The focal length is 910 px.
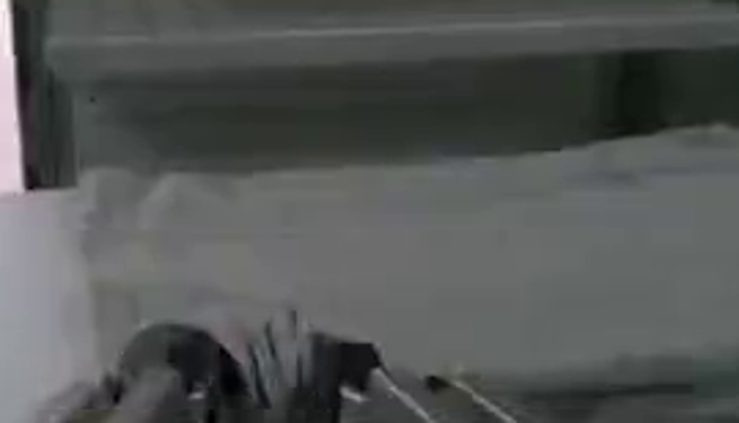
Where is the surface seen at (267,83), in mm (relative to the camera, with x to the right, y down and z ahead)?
(-157, -195, 1373)

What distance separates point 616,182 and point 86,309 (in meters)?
0.281

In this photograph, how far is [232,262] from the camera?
38.2 centimetres

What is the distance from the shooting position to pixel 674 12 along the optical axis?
1170mm

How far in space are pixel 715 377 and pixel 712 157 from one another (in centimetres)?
21.9

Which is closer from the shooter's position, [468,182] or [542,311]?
[542,311]

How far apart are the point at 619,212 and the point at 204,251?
0.658 ft

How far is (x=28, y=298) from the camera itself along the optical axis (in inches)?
13.54

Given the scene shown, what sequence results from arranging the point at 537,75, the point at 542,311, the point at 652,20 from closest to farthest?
the point at 542,311
the point at 652,20
the point at 537,75

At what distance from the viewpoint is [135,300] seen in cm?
34.9

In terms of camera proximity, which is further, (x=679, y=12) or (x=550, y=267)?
(x=679, y=12)

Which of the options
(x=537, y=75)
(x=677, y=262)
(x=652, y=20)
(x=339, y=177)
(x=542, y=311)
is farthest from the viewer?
(x=537, y=75)

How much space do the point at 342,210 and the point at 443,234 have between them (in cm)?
4.9

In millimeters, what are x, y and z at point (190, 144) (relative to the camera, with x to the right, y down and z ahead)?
(-277, -103, 1377)

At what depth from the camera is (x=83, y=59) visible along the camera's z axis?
2.988 feet

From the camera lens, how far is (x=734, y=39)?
118.5 cm

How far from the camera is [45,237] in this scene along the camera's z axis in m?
0.386

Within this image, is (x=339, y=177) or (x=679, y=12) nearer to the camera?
(x=339, y=177)

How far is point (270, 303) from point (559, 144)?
4.196ft

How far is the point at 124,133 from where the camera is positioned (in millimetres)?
1337

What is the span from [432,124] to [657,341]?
3.769ft

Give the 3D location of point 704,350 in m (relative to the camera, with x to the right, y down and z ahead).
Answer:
(0.117, 0.049, 0.358)

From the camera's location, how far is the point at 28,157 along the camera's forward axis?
0.858 m
